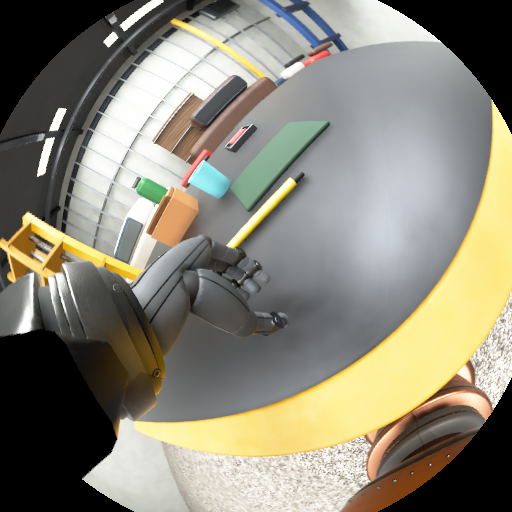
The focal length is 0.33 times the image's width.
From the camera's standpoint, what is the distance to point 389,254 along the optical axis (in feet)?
0.348

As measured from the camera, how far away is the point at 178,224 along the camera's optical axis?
1.643ft

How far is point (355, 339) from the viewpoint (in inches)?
4.04

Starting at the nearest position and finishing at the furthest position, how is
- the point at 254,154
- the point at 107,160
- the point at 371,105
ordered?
the point at 371,105 → the point at 254,154 → the point at 107,160

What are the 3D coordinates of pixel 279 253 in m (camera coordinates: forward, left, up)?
(0.195, -0.027, 0.003)

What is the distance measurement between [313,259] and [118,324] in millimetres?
157

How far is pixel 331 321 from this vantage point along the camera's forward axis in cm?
12.3

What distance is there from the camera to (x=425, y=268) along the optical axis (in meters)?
0.080

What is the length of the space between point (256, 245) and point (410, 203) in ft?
0.622

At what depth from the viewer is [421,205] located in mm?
91

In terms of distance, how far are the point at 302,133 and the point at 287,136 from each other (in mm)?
43

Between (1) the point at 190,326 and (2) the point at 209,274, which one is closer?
(2) the point at 209,274

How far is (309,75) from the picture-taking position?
437 millimetres

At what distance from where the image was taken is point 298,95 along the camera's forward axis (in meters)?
0.383

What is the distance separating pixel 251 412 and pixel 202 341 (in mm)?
144

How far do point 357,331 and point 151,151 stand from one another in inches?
178.85

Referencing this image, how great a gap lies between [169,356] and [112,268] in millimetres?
2240

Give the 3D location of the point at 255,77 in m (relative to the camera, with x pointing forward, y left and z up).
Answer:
(2.436, 0.012, 4.203)

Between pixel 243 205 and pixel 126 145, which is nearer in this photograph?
pixel 243 205

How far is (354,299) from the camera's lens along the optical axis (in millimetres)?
116

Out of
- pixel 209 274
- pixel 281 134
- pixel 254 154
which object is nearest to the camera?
pixel 209 274

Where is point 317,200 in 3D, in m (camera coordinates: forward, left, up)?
(0.182, -0.071, 0.064)

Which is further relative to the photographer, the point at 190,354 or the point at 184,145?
the point at 184,145
